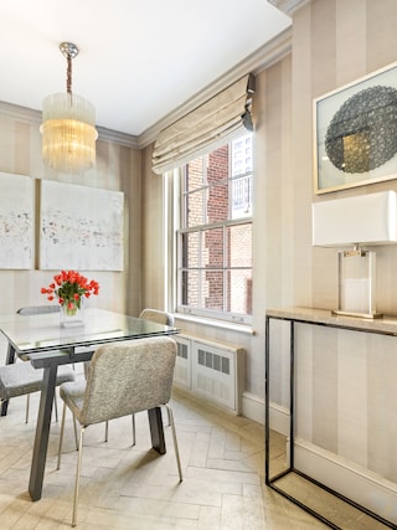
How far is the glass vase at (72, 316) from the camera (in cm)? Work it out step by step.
Edge pixels: (59, 316), (83, 316)
Real size ~ 17.1 cm
Size in pixels = 83 - 59 = 24 px
Focal length ~ 340 px
Depth = focal length * real size / size in pixels = 340 * 17.1 / 24 = 242.3 cm
